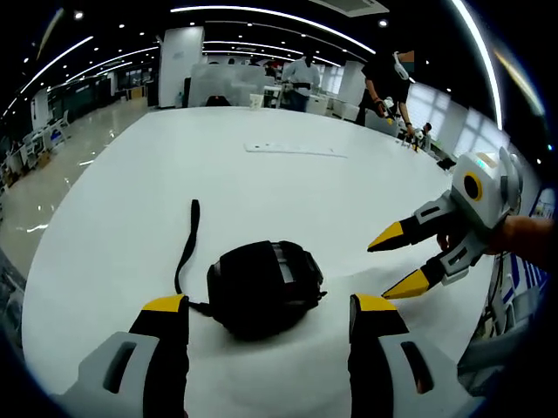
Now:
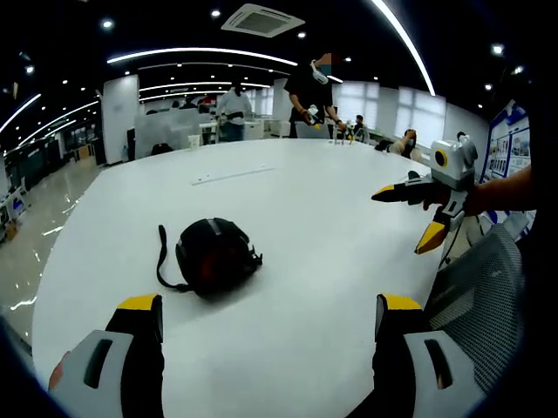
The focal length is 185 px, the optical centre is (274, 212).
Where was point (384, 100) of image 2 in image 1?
[452, 115]
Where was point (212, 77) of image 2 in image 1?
[282, 43]
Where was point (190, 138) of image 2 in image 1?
[252, 96]
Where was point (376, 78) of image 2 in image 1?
[449, 90]
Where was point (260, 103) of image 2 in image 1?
[327, 79]
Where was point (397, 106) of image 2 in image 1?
[462, 126]
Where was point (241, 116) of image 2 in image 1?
[308, 87]
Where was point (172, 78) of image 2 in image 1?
[240, 36]
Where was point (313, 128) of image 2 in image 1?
[384, 121]
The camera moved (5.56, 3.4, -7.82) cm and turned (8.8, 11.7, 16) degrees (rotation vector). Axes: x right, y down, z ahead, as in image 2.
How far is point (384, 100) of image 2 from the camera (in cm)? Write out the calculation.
Match in image 1: (452, 115)
Lens distortion: too large to triangulate
Depth by eye ≈ 411.2 cm
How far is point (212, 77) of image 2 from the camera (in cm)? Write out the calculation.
Match in image 1: (282, 43)
Lens distortion: too large to triangulate
Depth by eye ≈ 476.2 cm
